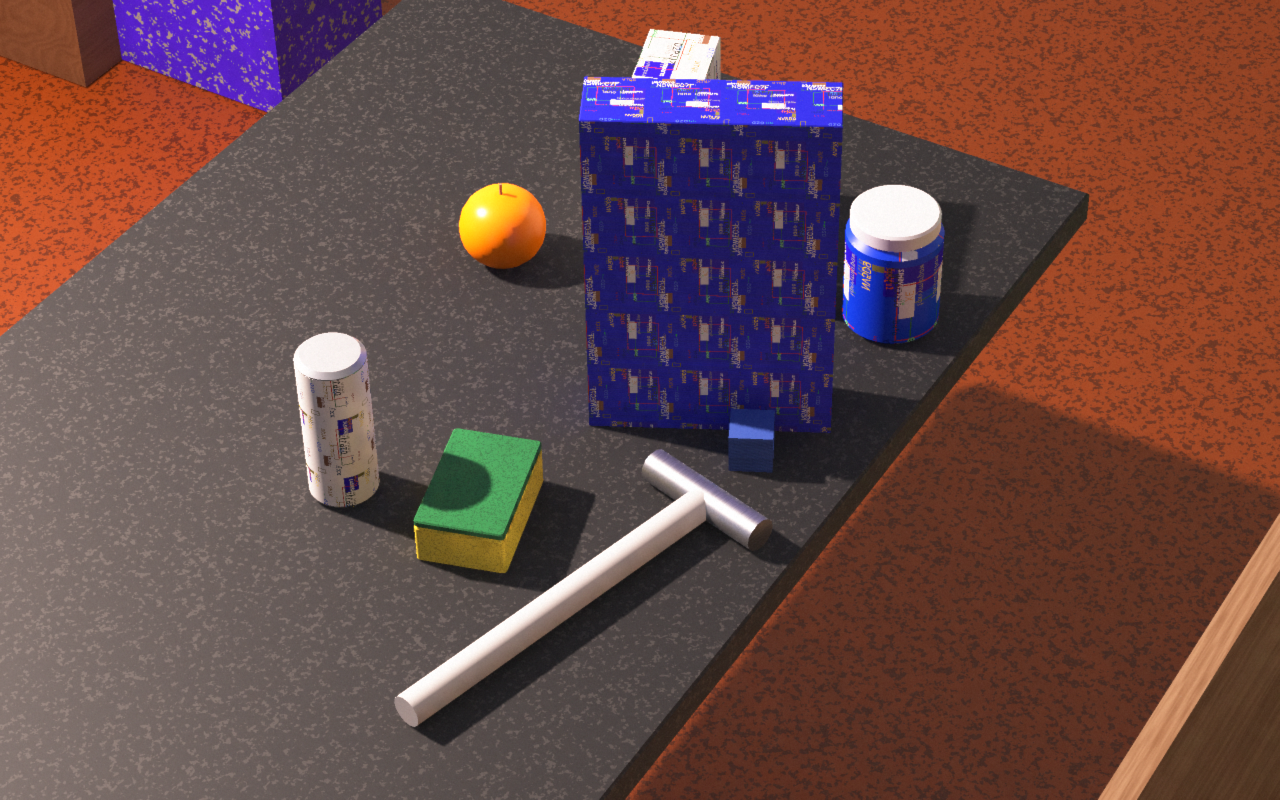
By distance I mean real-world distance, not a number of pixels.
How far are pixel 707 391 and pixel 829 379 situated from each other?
0.308 ft

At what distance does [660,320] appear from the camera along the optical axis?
2147 millimetres

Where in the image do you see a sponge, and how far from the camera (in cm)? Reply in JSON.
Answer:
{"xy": [479, 500], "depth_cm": 210.1}

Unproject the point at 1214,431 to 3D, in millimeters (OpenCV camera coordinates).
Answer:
(644, 35, 3216)

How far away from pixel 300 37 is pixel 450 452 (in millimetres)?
1626

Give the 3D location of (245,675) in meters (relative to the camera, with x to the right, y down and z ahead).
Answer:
(-0.279, 0.195, 2.027)

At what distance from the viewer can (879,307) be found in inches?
89.03

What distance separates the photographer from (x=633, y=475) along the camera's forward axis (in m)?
2.179

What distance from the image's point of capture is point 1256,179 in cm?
356.9

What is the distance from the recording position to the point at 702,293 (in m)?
2.128

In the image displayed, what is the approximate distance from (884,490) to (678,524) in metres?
1.071

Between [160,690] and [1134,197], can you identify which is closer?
[160,690]

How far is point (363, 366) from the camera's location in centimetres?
208.2

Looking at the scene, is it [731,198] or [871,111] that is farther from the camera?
[871,111]

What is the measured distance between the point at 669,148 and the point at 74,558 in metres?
0.535

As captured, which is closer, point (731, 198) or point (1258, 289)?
point (731, 198)

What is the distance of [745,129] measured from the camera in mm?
2028

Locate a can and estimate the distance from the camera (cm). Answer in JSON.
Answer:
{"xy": [337, 419], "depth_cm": 209.3}

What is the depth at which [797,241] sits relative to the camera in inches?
82.31
